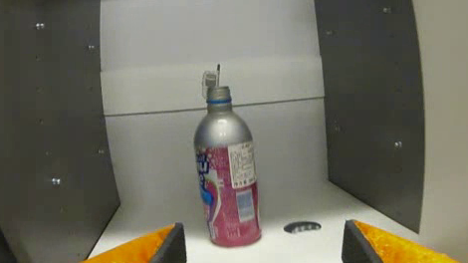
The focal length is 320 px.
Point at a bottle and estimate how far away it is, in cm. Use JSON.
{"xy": [223, 136], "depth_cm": 30.8}
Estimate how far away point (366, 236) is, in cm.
12.5
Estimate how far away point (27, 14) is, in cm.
21.2
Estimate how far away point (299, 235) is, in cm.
31.6
